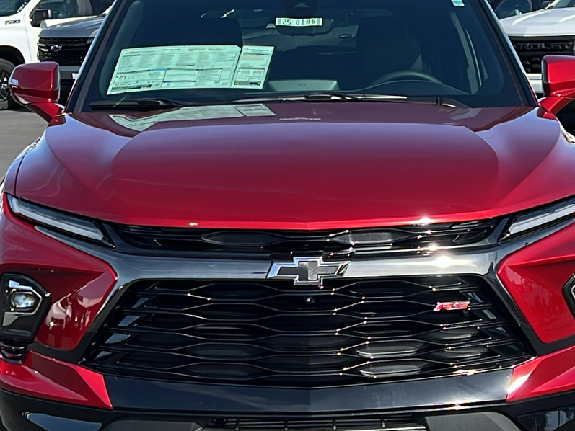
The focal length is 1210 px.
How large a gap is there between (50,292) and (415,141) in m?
1.19

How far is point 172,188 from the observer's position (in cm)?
328

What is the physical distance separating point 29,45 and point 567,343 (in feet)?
55.1

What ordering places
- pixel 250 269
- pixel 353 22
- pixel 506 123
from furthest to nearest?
pixel 353 22 → pixel 506 123 → pixel 250 269

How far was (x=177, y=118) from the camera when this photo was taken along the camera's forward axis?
13.4 feet

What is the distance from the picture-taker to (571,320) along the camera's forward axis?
325 cm

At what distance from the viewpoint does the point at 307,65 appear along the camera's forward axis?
15.2ft

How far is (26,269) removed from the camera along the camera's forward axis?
3.27 m

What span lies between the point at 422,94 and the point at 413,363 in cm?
157

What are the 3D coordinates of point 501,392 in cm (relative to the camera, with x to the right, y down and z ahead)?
(56, 46, 316)

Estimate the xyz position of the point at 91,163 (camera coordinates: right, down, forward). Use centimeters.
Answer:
(-57, -15, 354)

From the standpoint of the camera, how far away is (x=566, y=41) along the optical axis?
513 inches

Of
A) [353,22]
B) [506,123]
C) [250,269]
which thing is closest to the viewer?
[250,269]

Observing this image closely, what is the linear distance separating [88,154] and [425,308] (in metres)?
1.15

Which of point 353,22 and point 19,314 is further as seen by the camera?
point 353,22

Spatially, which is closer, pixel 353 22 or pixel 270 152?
pixel 270 152

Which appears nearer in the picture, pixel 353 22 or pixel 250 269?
pixel 250 269

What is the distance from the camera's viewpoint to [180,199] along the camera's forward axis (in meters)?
3.22

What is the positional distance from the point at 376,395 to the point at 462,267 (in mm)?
396

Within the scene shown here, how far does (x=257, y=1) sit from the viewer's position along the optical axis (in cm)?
490

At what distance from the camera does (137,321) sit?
3.16 m

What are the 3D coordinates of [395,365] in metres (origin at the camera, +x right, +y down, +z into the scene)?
(0.28, 0.39, 3.16)

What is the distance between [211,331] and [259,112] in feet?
3.88
